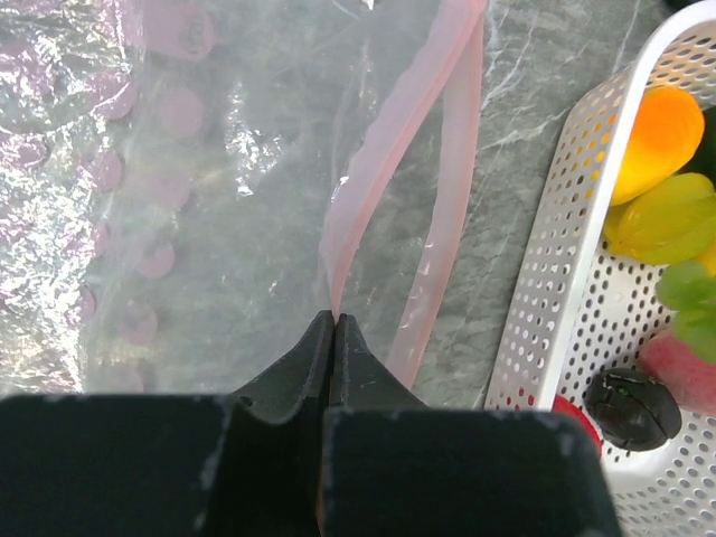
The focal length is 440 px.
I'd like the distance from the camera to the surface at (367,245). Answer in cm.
It's 29.5 centimetres away.
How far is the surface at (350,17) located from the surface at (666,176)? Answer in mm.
Best guess: 233 millimetres.
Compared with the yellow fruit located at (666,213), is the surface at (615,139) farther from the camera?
No.
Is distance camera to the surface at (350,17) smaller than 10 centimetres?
No.
